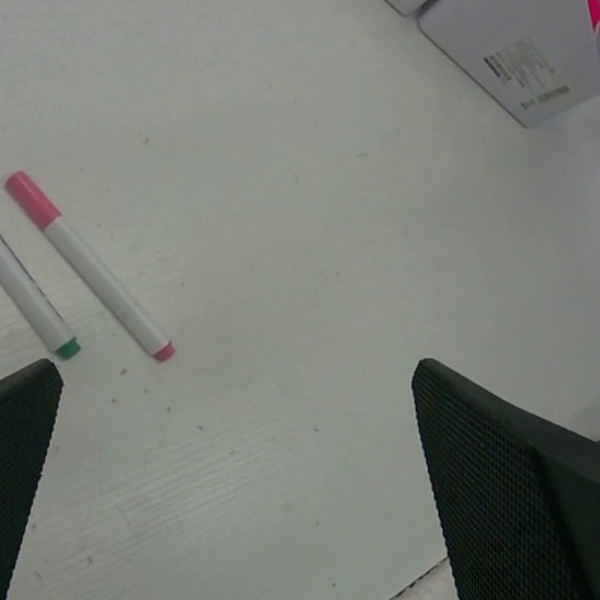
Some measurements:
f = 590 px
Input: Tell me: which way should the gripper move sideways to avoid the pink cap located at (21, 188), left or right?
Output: right
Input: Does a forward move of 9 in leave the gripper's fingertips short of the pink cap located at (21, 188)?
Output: nope
